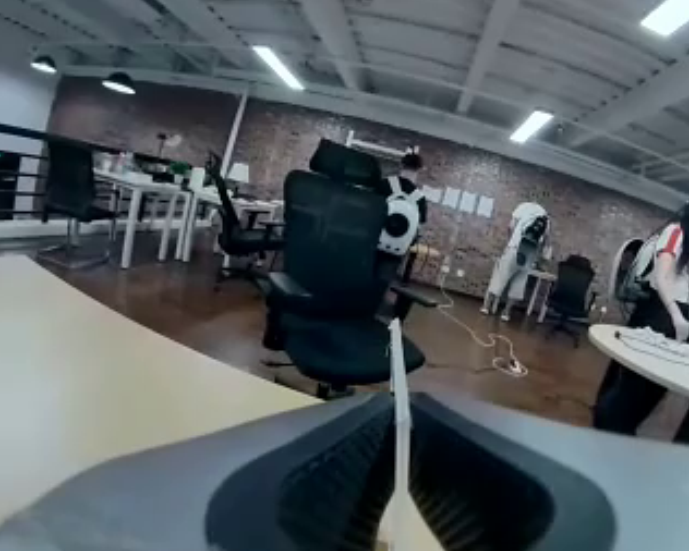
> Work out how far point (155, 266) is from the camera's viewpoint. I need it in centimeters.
The estimated depth of point (155, 266) from the camera is 282.0 cm.
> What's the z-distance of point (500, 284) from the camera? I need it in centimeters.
Point (500, 284) is at a depth of 391.8 cm.
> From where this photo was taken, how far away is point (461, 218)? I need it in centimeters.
The distance between the lens and point (461, 218) is 450.1 cm.
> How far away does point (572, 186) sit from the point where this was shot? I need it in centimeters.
Point (572, 186) appears at a camera distance of 398.2 cm.
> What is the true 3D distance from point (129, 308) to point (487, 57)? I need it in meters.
A string stretched from point (129, 308) to point (487, 57) would measure 3.406 m.
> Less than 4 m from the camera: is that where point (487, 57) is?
Yes.
